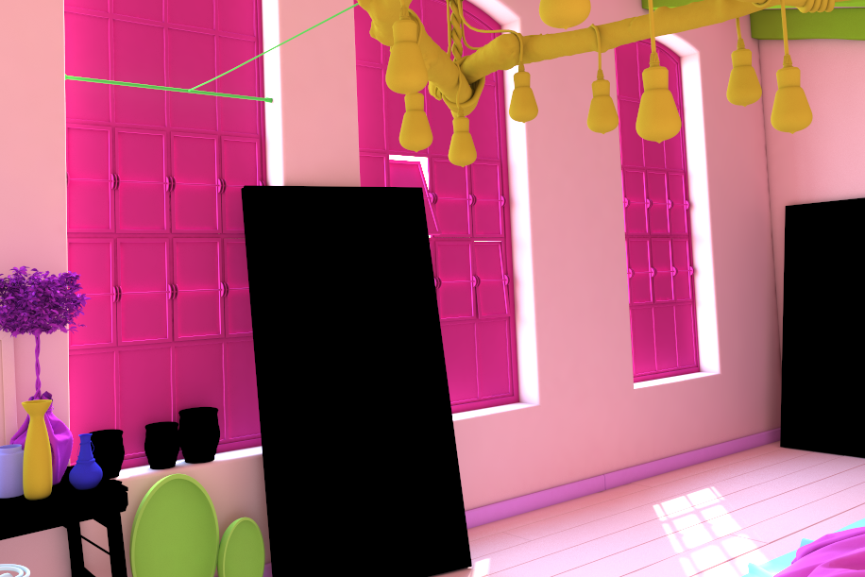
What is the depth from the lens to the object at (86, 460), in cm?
352.6
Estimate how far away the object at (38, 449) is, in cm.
339.7
